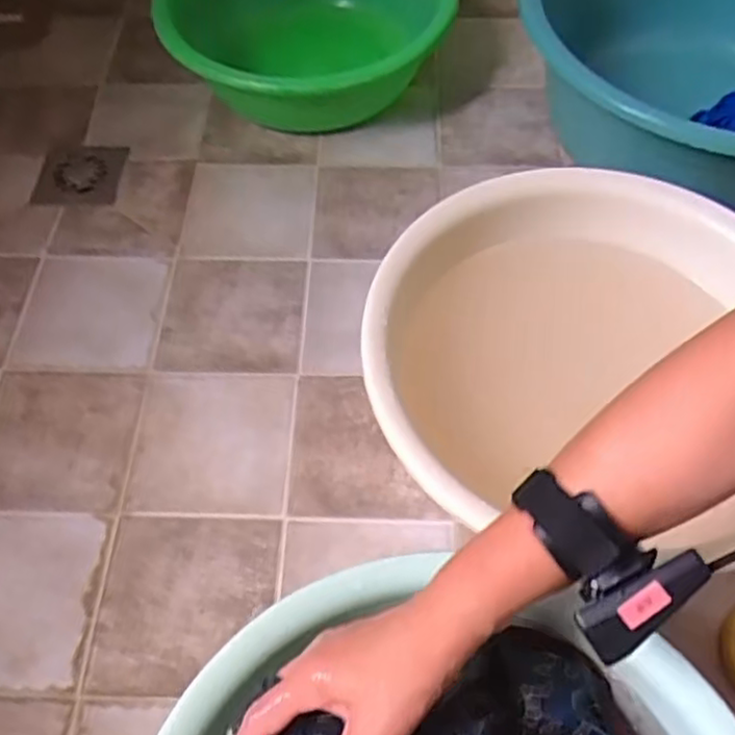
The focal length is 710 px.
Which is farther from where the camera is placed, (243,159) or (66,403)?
(243,159)

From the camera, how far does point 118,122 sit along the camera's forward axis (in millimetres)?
928

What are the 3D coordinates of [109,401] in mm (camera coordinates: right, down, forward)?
(-253, 33, 695)

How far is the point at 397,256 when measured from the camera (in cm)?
62.3

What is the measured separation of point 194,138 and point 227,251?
195 mm

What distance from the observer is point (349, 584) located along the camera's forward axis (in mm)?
474

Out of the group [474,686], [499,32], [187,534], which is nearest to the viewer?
[474,686]

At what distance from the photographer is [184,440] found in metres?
0.670

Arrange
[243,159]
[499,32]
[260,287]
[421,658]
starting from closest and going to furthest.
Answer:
[421,658] → [260,287] → [243,159] → [499,32]

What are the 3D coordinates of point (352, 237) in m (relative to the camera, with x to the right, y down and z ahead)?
(-0.017, -0.150, 0.818)

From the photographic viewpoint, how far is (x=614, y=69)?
96.8 cm

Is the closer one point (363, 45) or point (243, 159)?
point (243, 159)

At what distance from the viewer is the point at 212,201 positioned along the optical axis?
0.852 meters

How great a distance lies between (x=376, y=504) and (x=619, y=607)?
31.2cm

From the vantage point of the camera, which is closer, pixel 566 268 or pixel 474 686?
pixel 474 686

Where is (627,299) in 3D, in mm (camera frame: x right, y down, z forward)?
(289, -76, 789)

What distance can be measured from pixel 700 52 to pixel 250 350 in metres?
0.708

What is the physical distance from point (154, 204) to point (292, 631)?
22.02 inches

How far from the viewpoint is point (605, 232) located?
688 millimetres

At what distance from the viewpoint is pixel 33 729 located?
1.799 feet

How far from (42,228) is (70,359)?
0.608 feet

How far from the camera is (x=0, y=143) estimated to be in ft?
2.886

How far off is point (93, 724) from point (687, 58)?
0.999m
